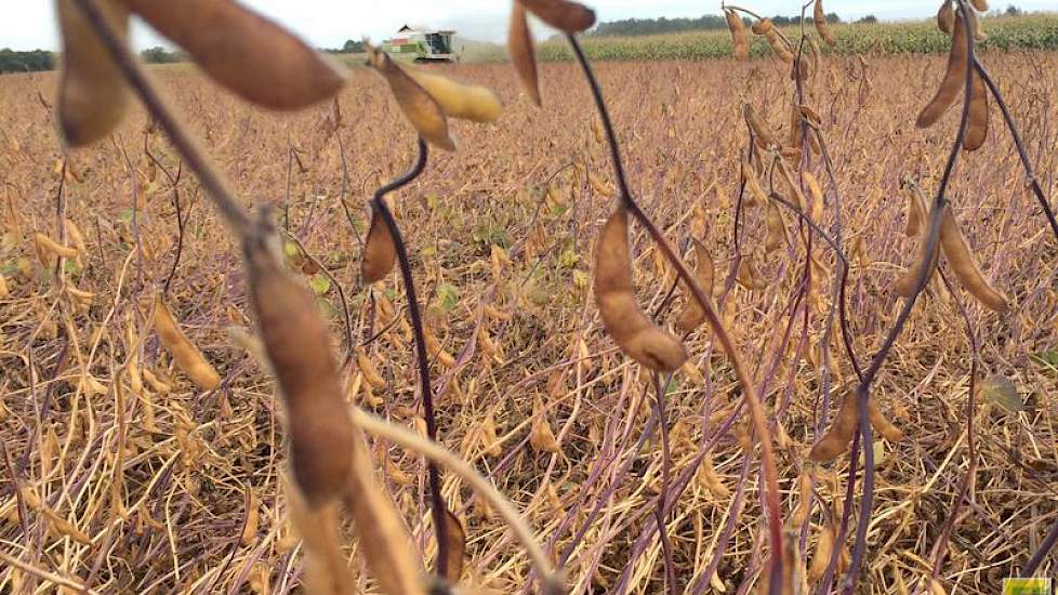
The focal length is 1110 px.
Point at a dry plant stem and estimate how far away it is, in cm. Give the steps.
Location: (709, 315)
Endpoints: (570, 38), (778, 583)
Apparent span = sqrt((778 - 570)^2 + (583 - 38)^2) = 583 px
Physical span: about 21.0 cm
Distance = focal length * physical span / apparent span = 1110 * 21.0 / 583 = 40.0 cm
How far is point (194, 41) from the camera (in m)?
0.279
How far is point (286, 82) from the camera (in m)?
0.283
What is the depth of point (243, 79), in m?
0.280
